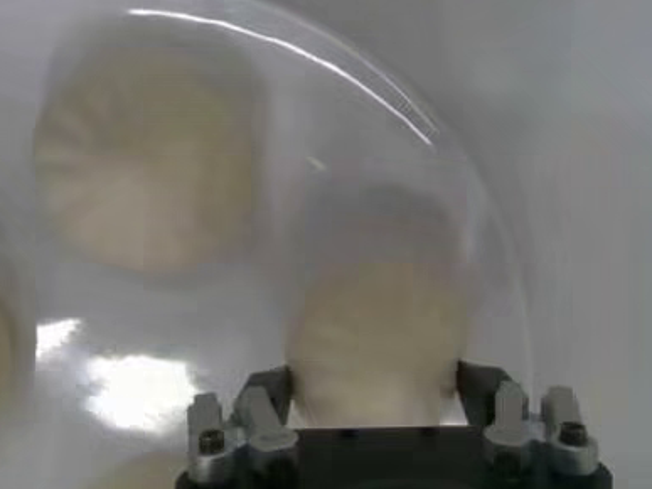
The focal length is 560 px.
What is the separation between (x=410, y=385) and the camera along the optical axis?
23.3 centimetres

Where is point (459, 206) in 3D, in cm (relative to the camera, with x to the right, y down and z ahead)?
(6.0, -1.7, 24.6)

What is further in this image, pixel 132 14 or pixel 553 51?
pixel 553 51

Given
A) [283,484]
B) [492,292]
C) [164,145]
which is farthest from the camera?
[492,292]

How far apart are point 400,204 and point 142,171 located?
0.353 feet

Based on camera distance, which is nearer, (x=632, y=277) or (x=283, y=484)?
(x=283, y=484)

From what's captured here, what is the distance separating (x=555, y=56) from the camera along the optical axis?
26.7 centimetres

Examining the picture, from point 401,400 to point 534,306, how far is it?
0.08 metres

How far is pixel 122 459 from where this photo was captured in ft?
0.78

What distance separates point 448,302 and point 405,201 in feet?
0.16

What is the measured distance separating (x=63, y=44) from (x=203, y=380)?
0.15 meters

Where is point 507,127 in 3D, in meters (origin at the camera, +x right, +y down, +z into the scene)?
(0.088, -0.056, 0.264)

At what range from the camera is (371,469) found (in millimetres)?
146

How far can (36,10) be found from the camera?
0.22 metres

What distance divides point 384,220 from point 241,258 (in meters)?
0.07

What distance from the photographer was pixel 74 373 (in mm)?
236

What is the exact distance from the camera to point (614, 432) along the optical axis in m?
0.27

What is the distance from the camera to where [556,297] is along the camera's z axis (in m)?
0.26

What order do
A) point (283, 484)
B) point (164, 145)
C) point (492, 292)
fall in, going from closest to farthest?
point (283, 484), point (164, 145), point (492, 292)

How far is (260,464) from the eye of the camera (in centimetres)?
14.9

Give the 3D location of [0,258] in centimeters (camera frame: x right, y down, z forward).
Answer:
(-13.1, 0.6, 23.1)

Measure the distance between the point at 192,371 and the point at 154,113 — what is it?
0.11 meters

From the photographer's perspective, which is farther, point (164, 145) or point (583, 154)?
point (583, 154)
